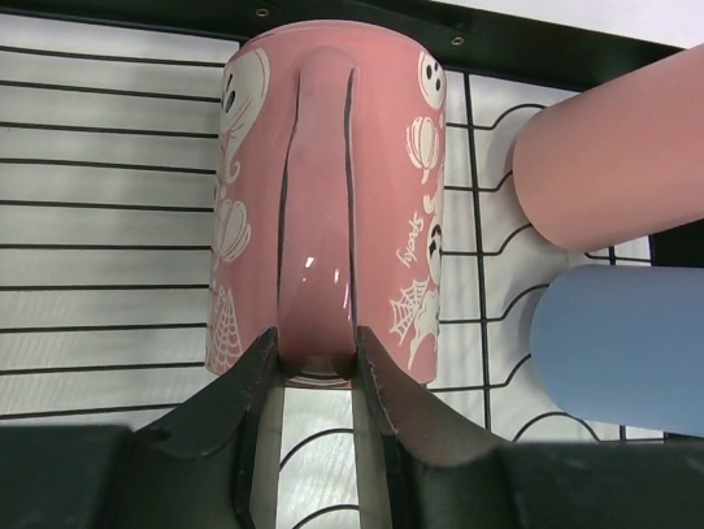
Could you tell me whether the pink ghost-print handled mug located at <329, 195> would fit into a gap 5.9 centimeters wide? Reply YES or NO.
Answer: NO
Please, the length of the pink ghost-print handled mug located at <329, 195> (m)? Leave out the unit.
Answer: 0.110
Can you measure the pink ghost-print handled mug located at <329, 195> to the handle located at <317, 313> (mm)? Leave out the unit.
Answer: 33
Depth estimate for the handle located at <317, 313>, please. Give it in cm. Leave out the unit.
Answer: 13.7
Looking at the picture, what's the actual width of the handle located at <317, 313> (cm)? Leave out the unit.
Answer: 2.0
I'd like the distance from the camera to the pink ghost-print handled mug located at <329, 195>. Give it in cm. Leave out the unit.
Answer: 14.2
